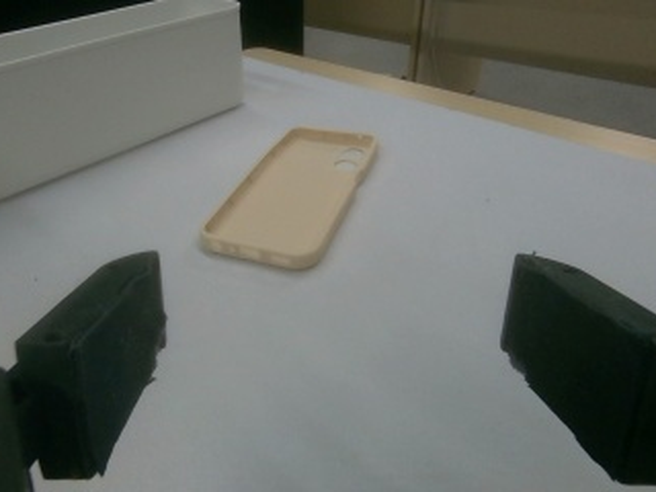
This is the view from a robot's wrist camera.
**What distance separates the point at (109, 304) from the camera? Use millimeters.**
70

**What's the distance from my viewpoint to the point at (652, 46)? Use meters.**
1.318

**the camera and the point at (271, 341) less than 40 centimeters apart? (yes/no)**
Yes

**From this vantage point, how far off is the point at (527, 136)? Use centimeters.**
38.9

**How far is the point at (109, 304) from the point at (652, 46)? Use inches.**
65.5

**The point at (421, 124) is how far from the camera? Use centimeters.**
41.3

